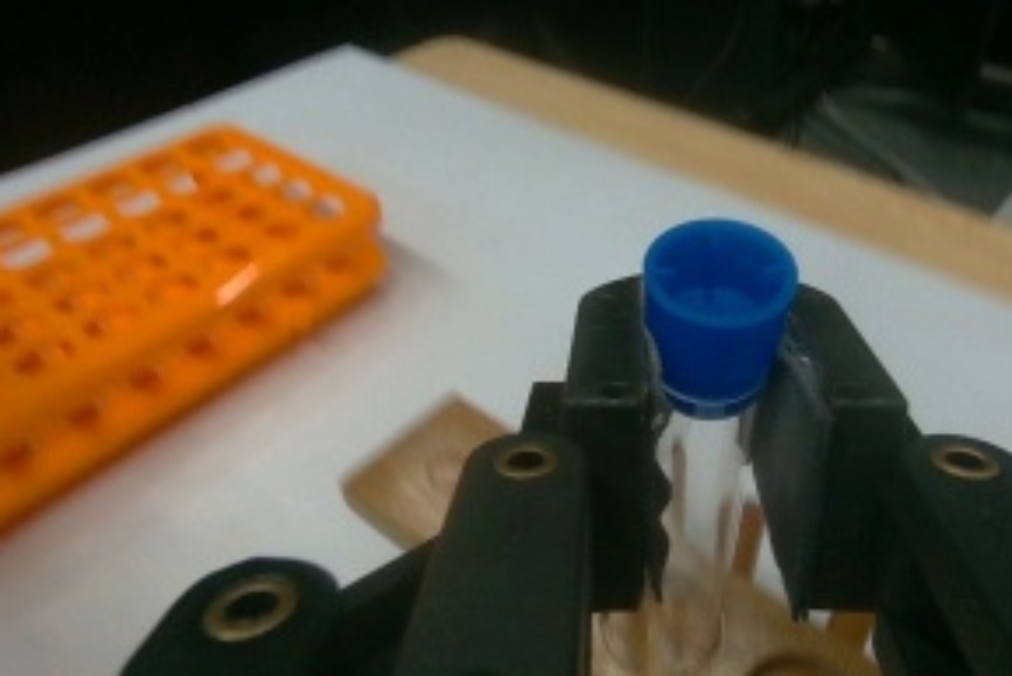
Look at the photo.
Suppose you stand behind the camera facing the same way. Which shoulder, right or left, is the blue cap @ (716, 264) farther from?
left
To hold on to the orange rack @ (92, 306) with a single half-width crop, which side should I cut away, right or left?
right
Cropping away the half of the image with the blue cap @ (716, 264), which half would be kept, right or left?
left
